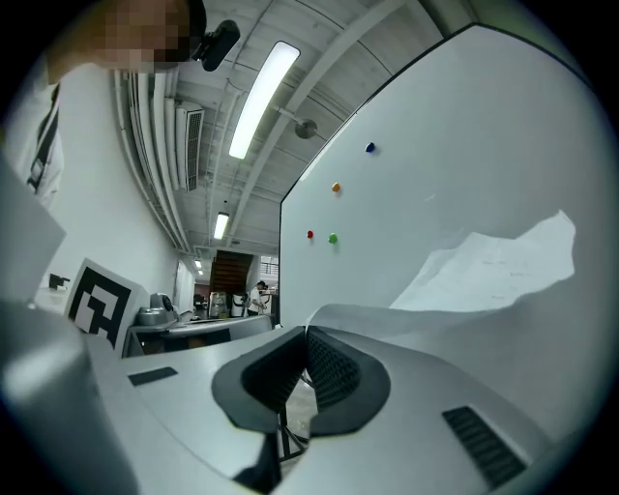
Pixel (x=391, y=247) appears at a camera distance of 10.6in.
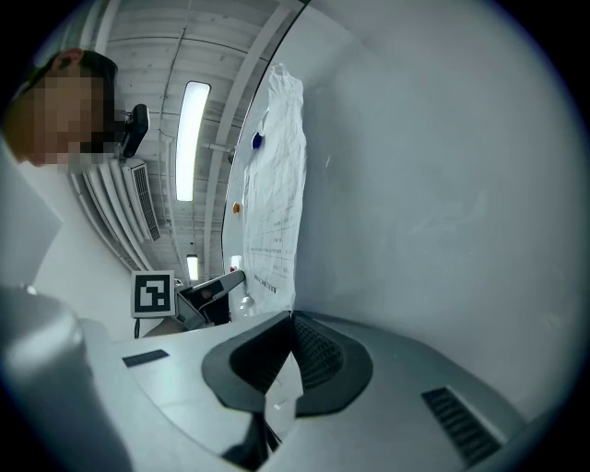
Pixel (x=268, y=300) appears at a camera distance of 5.9in.
